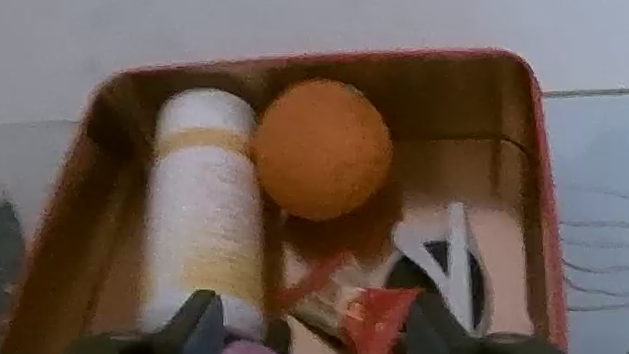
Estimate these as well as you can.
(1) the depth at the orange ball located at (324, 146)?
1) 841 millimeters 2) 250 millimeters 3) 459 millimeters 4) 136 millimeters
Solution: 2
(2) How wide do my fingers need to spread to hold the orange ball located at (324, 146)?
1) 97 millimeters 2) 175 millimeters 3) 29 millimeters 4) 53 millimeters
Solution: 4
